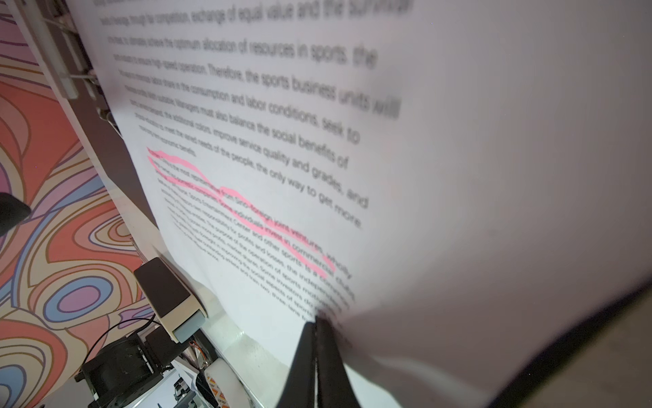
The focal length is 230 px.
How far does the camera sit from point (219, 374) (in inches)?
13.55

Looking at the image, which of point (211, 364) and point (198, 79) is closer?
point (198, 79)

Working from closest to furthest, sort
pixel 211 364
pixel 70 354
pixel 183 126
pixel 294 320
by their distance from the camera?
pixel 183 126, pixel 294 320, pixel 211 364, pixel 70 354

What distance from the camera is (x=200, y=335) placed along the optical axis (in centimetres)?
39.2

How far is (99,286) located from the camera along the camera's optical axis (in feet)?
1.923

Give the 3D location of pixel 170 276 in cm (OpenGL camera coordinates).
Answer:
(-20.2, -9.7, -32.1)

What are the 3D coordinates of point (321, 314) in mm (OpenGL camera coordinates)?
(3, -45, -98)

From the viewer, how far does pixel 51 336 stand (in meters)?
0.538

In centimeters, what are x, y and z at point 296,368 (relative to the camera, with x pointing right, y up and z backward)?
(-0.5, -4.6, -6.8)

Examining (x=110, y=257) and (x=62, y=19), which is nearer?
(x=62, y=19)

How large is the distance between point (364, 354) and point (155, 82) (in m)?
0.132

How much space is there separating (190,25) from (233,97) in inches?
0.88

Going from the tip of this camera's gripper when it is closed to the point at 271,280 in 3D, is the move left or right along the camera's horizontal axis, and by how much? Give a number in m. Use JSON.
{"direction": "left", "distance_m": 0.020}

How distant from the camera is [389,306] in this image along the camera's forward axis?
71mm

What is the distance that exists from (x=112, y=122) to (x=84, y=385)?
40.2 centimetres

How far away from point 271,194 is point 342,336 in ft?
0.205

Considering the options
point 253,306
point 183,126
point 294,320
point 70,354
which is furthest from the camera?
point 70,354

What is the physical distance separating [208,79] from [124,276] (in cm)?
76.9

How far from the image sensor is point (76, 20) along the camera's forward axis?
11.9 cm

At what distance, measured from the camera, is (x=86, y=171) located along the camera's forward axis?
0.506m

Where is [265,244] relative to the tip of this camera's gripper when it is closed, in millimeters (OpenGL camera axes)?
(-21, 33, -5)

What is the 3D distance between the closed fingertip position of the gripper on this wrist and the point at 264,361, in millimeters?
134

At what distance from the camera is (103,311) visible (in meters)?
0.608

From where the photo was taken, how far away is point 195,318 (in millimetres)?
278

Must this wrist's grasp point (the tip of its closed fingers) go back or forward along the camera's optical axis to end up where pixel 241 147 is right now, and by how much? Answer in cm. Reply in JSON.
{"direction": "back", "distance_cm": 1.9}

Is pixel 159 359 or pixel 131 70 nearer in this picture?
pixel 131 70
